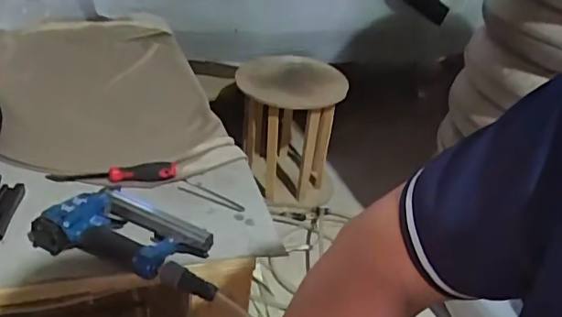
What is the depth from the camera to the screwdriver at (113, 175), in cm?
84.2
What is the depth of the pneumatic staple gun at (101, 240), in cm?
71.6
